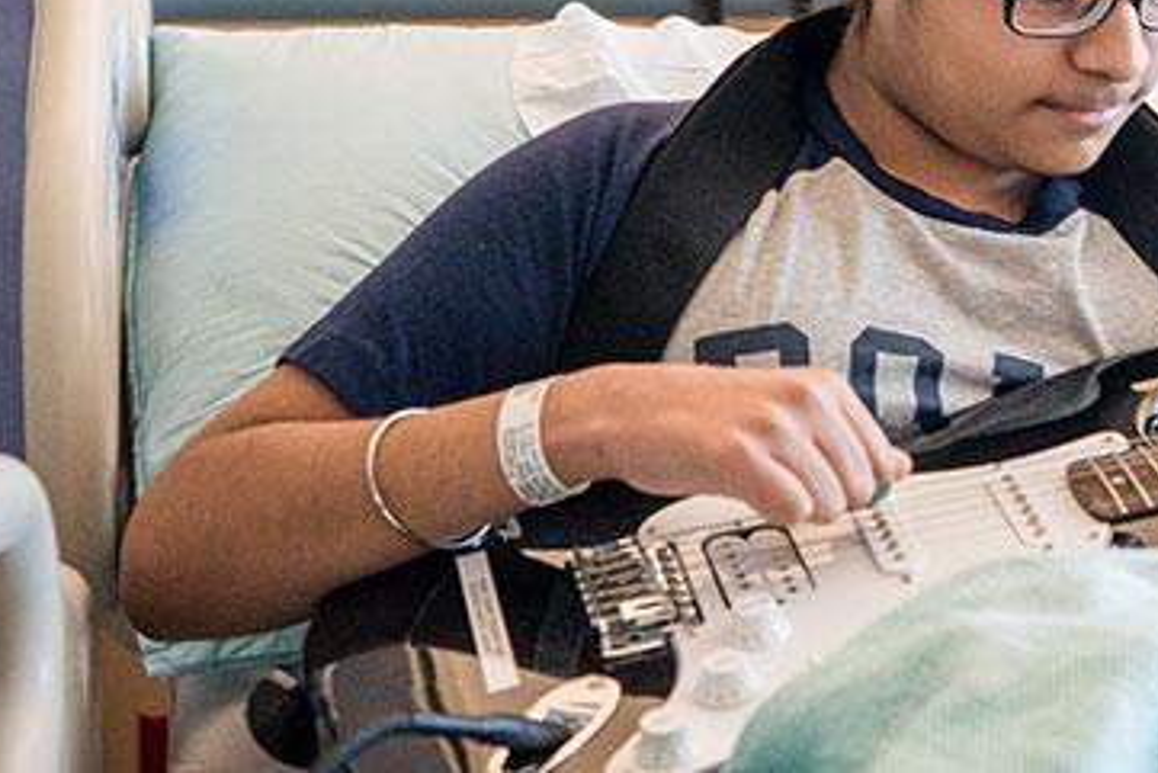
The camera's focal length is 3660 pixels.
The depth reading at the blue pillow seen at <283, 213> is 2.0 meters.
